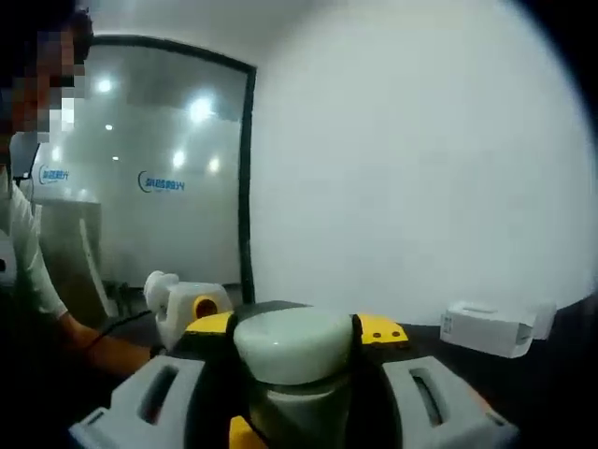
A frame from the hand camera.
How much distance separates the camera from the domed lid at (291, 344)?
About 7.3 cm from the camera.
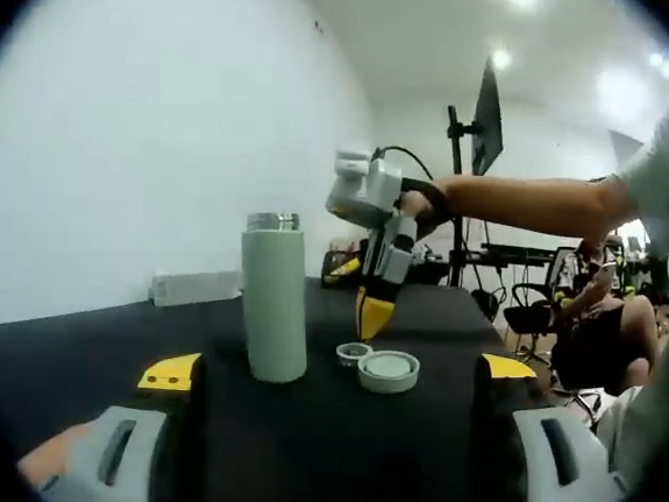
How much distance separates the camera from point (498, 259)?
About 65.2 cm from the camera.
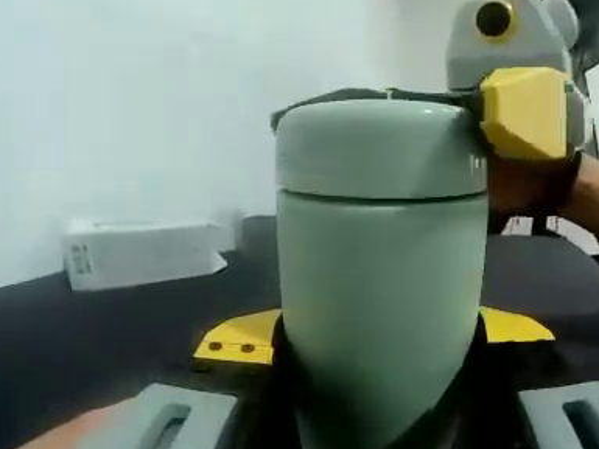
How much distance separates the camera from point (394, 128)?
About 6.2 cm from the camera.
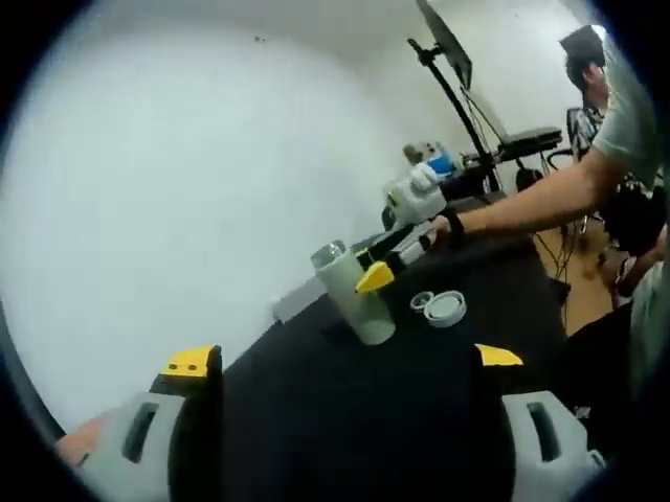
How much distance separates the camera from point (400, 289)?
About 43.1 cm from the camera.
